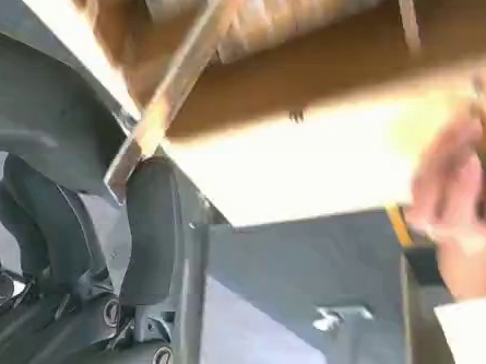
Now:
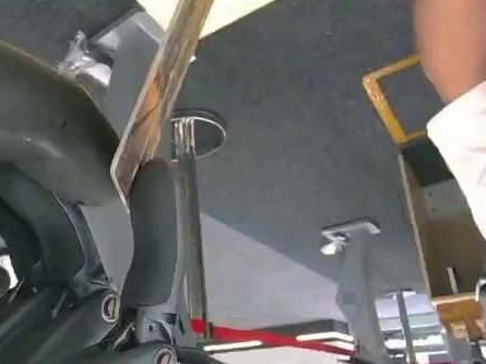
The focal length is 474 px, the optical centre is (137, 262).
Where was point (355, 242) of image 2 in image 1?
[348, 324]
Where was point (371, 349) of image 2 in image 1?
out of view
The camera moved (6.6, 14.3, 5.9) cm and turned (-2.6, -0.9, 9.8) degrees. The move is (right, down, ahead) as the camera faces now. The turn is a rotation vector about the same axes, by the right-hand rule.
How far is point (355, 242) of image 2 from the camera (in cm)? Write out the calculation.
Same point in image 1: (348, 324)
Lens distortion: small
With the camera's turn undone = (348, 324) rotated by (2.6, 0.9, -9.8) degrees = (362, 265)
Shift in y = 265 - 242 = 23 px
Pixels from centre = 265 - 262 = 3 px
Depth = (focal length × move down - pixels from centre × move ahead) / shift = (474 × 14.3 - 3 × 5.9) / 23 = (6778.2 - 17.7) / 23 = 6760.5 / 23 = 293.9 cm
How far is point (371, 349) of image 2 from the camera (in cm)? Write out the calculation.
Same point in image 1: out of view, so can't triangulate
Depth by eye ≈ 271.5 cm
